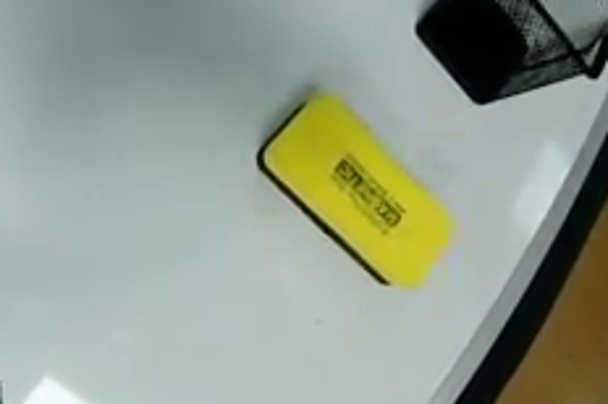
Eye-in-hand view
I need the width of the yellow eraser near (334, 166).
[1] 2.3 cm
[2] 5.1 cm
2
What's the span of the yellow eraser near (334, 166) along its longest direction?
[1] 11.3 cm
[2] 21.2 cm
1
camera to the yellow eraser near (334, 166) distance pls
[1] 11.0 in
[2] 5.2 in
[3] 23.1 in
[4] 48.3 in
1
